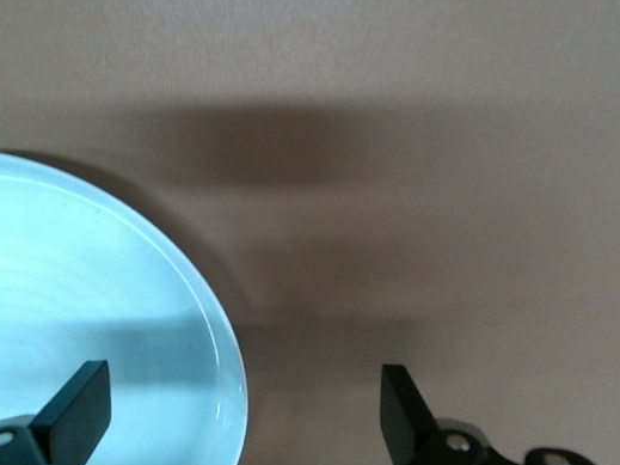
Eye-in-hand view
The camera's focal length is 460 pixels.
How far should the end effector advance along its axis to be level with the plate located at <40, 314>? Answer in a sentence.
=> Measured along the approach axis, the fingertips are short of the plate located at <40, 314> by 0.015 meters.
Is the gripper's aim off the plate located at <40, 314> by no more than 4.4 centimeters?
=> No
